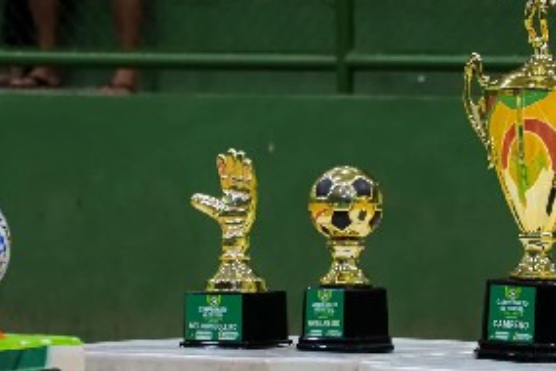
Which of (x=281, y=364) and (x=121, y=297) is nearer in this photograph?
(x=281, y=364)

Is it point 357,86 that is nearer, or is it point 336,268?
point 336,268

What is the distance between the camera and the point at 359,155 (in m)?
16.8

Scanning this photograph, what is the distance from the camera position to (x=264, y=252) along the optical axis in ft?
55.9

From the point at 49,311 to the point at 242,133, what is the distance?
1.29 meters

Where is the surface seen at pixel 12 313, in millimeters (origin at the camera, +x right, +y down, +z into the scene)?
(-1170, 564, 17825)

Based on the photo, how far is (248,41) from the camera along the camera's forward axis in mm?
18882

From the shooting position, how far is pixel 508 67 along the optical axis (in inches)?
635

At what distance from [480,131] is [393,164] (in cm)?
850

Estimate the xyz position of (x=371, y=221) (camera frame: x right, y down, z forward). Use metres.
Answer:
(0.20, 0.08, 8.47)

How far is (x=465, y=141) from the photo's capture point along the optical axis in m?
16.5

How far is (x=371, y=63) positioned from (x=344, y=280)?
848 centimetres

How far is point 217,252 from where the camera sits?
17.2 metres

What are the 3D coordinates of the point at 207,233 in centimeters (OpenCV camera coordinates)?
(-30, 20, 1728)

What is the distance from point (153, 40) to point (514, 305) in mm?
10821

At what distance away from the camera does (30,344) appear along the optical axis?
21.0 feet

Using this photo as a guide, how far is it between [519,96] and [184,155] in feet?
30.7

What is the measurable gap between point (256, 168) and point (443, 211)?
88 cm

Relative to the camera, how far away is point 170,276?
1737cm

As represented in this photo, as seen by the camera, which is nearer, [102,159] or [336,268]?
[336,268]

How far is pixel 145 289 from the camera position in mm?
17455
